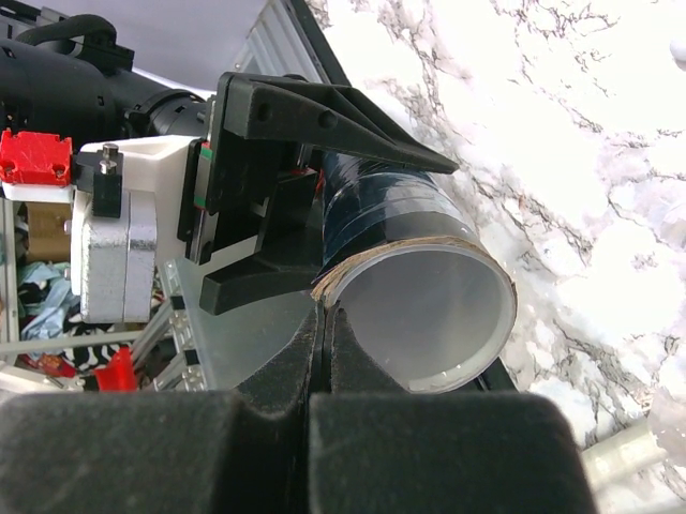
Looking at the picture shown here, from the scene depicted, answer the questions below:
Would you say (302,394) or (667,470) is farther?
(667,470)

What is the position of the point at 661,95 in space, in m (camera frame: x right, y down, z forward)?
(0.231, -0.120, 0.304)

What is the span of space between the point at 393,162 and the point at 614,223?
0.709ft

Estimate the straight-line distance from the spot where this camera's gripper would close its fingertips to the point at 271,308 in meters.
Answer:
0.495

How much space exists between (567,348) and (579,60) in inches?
9.38

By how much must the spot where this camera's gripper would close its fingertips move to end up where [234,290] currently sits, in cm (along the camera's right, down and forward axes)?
(-4.9, -0.4, 6.0)

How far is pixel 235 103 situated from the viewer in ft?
0.541

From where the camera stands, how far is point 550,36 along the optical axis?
360 millimetres

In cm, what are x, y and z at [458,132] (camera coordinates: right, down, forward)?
(11.3, -12.7, 42.1)

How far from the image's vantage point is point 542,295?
36.1 cm

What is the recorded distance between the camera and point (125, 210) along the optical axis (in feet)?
0.485

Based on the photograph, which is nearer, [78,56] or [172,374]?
[78,56]

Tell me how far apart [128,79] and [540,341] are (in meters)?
0.362

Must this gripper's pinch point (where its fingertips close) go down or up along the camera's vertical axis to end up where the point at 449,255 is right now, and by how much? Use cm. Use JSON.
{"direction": "up", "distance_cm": 2.1}

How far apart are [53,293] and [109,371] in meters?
1.145

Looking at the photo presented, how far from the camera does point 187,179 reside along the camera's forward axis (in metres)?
0.187

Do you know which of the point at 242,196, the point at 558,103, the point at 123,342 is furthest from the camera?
the point at 123,342

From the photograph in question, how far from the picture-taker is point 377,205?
0.180 m

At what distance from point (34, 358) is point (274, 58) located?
69.60 inches

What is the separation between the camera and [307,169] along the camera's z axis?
26.0 centimetres

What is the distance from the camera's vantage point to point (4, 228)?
73.90 inches

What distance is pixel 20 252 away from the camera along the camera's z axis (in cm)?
190.3

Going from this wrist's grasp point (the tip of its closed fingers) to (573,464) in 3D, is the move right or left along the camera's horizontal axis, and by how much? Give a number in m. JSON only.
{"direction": "right", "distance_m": 0.023}

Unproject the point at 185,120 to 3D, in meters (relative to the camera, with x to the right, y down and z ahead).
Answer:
(-0.083, -0.072, 0.218)

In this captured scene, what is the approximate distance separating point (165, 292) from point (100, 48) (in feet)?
2.254

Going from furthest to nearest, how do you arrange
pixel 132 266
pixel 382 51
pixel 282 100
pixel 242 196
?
pixel 382 51 > pixel 242 196 > pixel 282 100 > pixel 132 266

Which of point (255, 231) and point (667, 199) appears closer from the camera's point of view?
point (255, 231)
